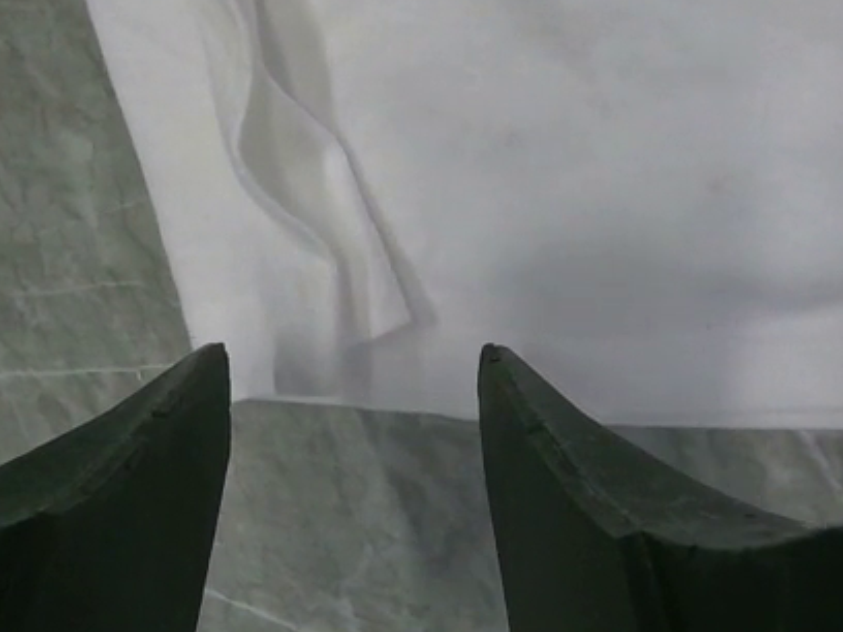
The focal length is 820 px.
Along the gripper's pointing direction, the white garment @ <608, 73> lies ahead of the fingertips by 37 mm.
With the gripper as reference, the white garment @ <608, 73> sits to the right.
